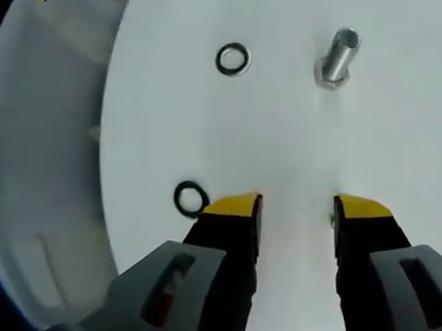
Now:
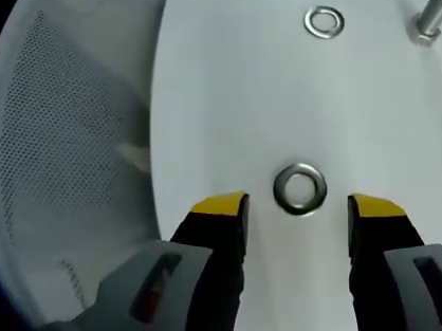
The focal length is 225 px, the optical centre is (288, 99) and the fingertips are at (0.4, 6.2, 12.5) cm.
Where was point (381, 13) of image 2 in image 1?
[292, 52]
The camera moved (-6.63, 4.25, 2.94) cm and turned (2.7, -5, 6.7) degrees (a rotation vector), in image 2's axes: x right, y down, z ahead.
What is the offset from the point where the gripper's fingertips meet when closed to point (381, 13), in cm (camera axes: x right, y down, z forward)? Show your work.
Same point in image 1: (292, 52)
Lens distortion: too large to triangulate
Depth by eye ≈ 18.3 cm
Right of the camera ≈ 8.5 cm
Down from the camera ≈ -7.9 cm
From the fingertips = (right, down, depth) - fingertips = (8.5, -7.9, 18.3) - (0.4, 6.2, 12.5) = (8.1, -14.1, 5.8) cm
Would the fingertips close on that exact spot? no
